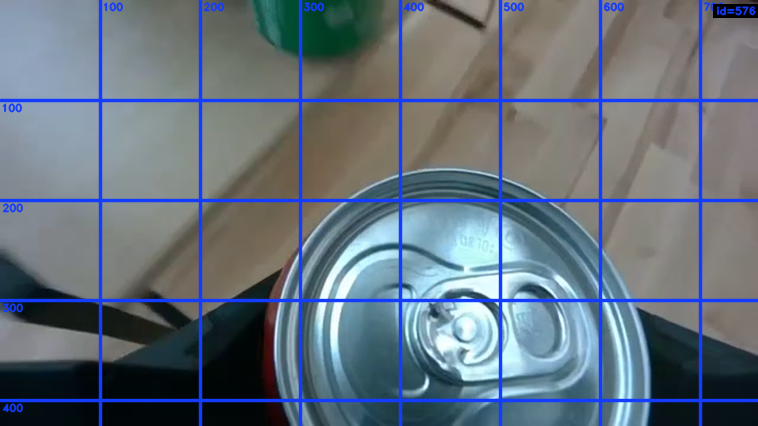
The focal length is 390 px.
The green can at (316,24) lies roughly 0.12 meters from the fingertips.
